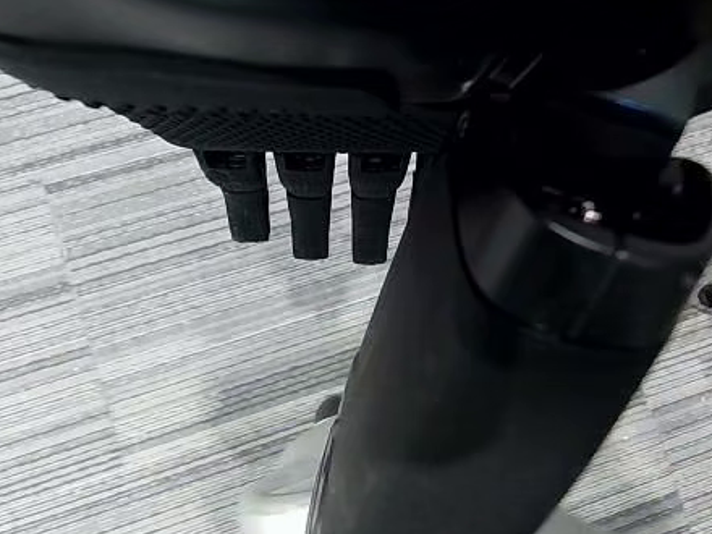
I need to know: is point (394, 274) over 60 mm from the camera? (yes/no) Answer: Yes.
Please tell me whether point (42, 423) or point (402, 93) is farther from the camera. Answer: point (42, 423)
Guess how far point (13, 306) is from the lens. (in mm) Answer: 511
